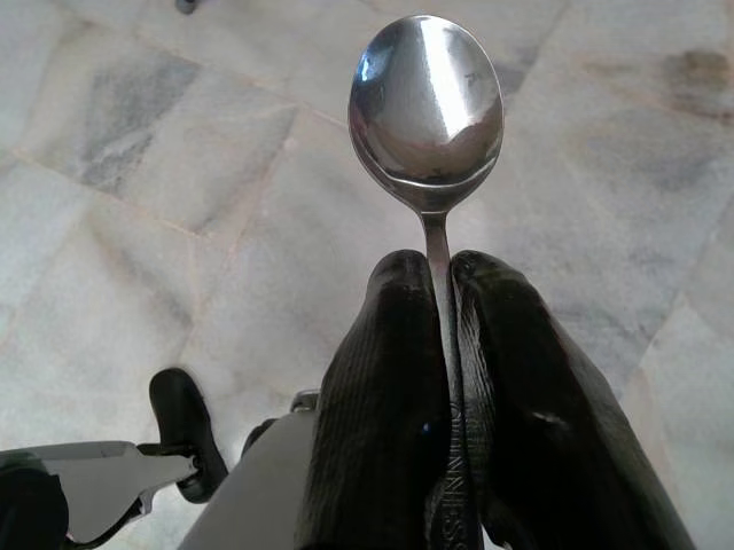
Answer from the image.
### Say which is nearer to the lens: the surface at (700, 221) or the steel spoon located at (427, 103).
steel spoon located at (427, 103)

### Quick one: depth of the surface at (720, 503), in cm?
60.1

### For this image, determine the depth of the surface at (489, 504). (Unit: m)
0.062

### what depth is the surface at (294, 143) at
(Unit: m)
0.706

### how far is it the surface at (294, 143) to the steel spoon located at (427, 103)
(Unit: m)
0.626

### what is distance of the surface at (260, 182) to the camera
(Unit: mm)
704

